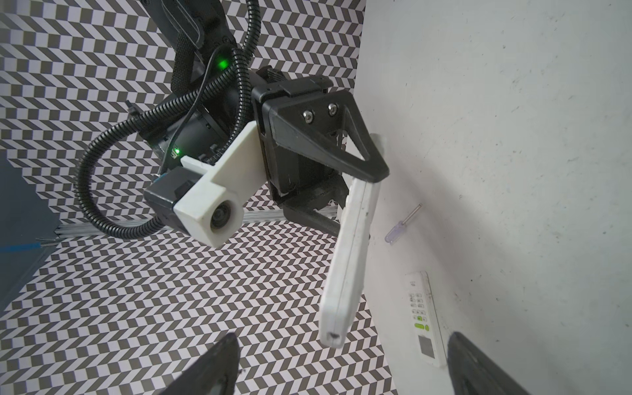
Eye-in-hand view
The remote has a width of 17 mm.
